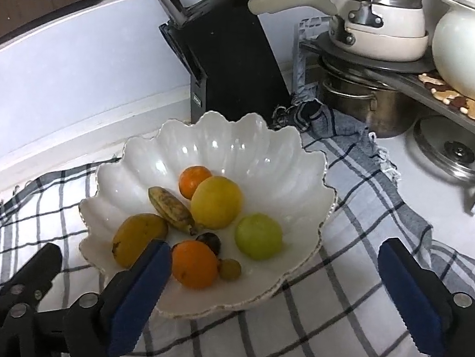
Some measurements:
Input: Express, in the camera's frame, the shift needed to bring the white scalloped bowl at (279, 178) to the location of the green fruit at (259, 234): left/right, up/down, forward/back.
Output: 2.1 centimetres to the left, 4.9 centimetres down, 9.1 centimetres back.
Input: From this view, does the green fruit at (259, 234) appear narrower than 3 centimetres? Reply YES or NO.
Output: NO.
